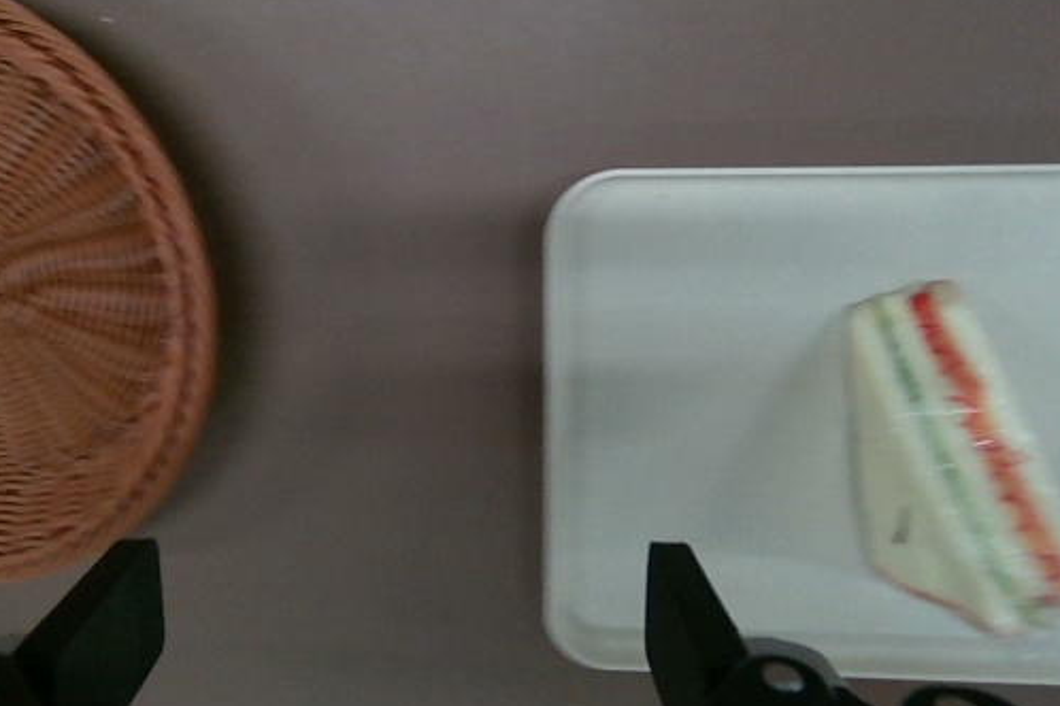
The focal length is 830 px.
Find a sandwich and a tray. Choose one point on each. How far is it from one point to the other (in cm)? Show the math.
Sandwich: pixel (958, 458), depth ≈ 34.3 cm
Tray: pixel (699, 405), depth ≈ 40.8 cm
Offset in the image plane ≈ 9.2 cm
Depth offset = 40.8 - 34.3 = 6.5 cm
Total distance = √(offset in the image plane² + depth offset²) = √(9.2² + 6.5²) = 11.3 cm
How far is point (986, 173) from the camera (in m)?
0.370
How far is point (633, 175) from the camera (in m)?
0.381
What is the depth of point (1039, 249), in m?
0.376
